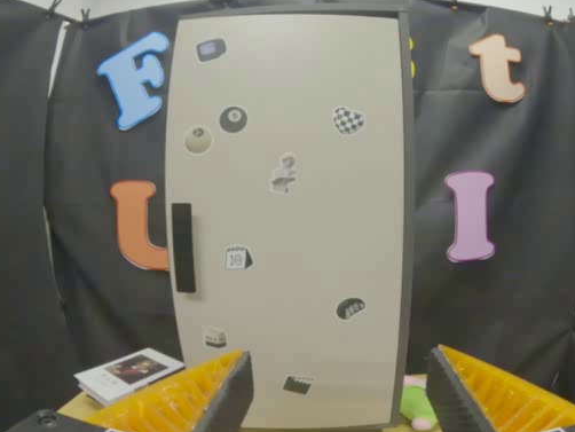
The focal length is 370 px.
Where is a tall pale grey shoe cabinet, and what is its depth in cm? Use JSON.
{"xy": [290, 218], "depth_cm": 54.6}
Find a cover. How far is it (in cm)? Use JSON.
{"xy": [128, 374], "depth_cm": 72.3}
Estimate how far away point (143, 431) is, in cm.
7.8
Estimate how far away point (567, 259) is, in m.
1.048
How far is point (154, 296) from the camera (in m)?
1.033
